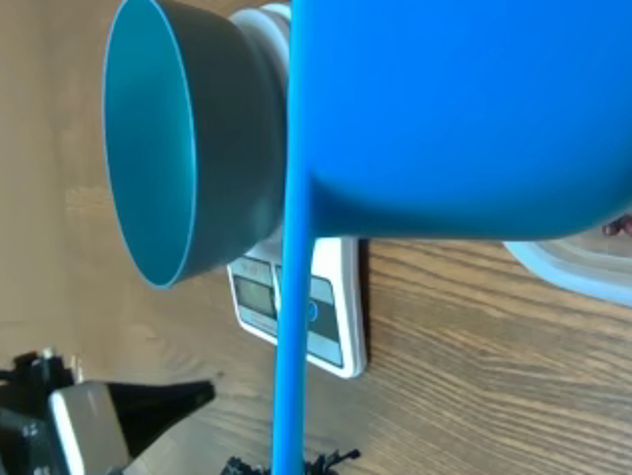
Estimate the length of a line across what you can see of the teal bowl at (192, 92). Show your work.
Actual span: about 13.6 cm
Edges: (194, 8), (194, 274)
Apparent span = 274 - 8 = 266 px
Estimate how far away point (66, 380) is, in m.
0.296
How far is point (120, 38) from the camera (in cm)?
40.2
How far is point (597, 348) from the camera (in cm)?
25.0
